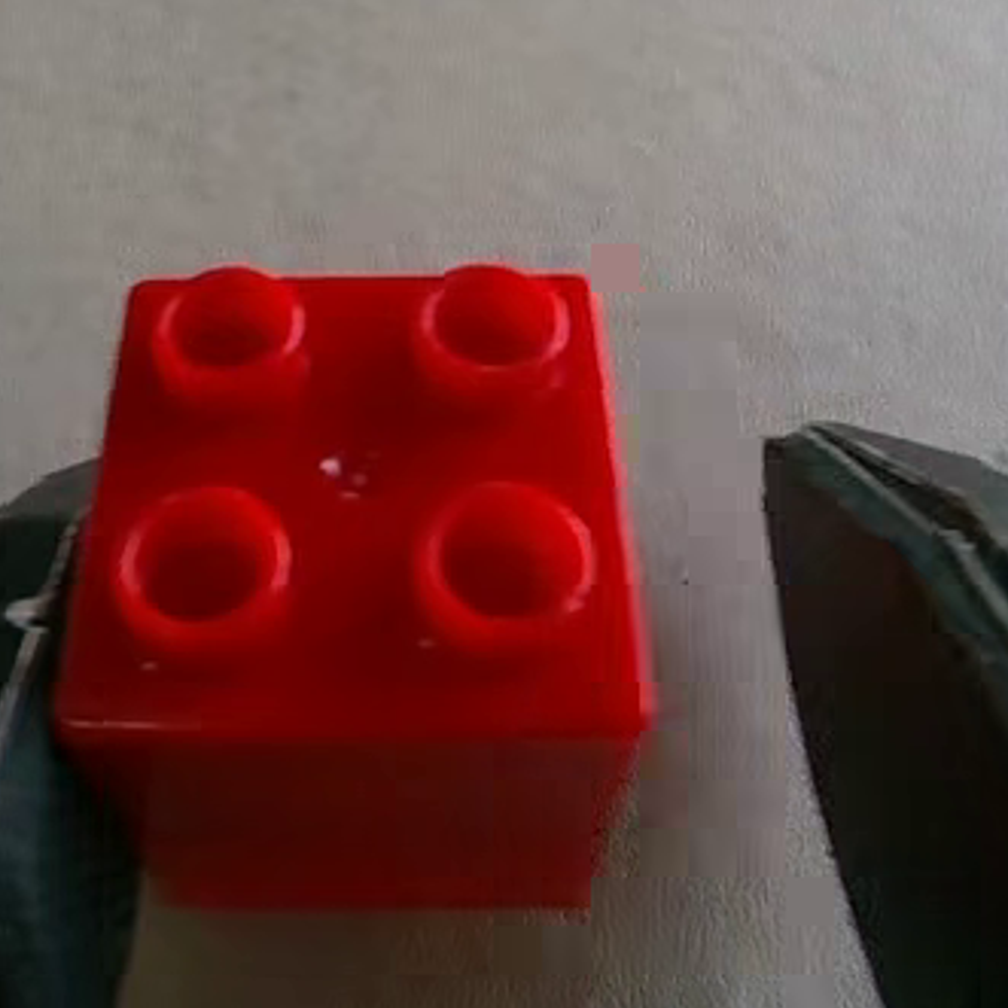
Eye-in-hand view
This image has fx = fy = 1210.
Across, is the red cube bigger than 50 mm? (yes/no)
no
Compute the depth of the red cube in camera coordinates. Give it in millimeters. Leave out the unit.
67
